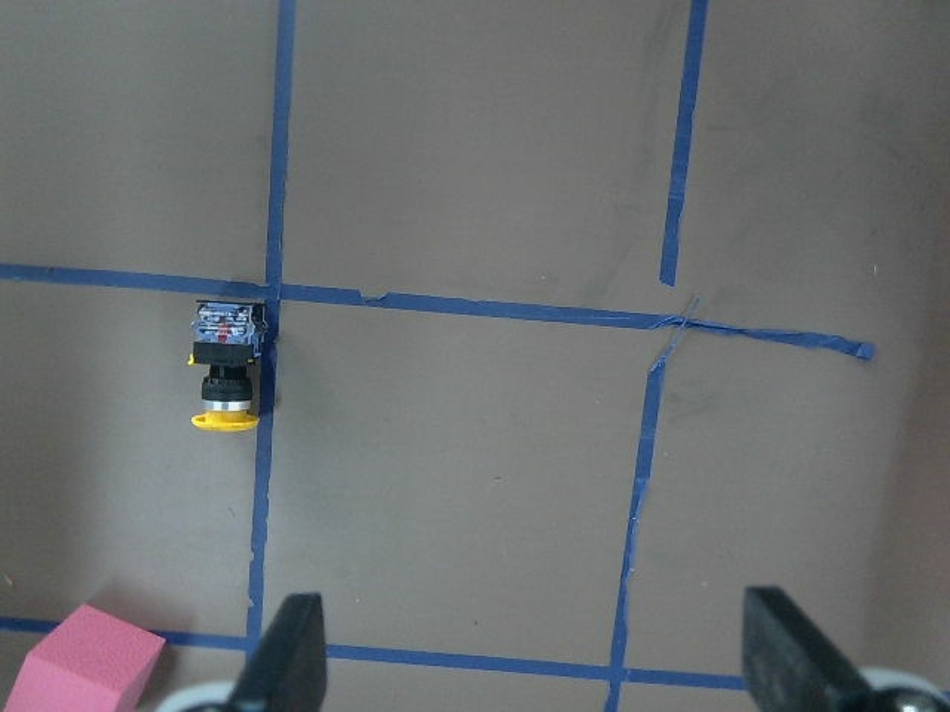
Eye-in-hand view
1. how much up/down does the arm need to go, in the tool frame, to face the pink cube at (94, 663) straight on
Options: up by 149 millimetres | down by 149 millimetres
down by 149 millimetres
2. Should the TCP slide left or right to align with the pink cube at (94, 663)?
Options: left | right
left
3. How far should I advance the hand so its fingertips are level with the pink cube at (94, 663)?
Options: 467 millimetres | 1897 millimetres | 941 millimetres | 232 millimetres
232 millimetres
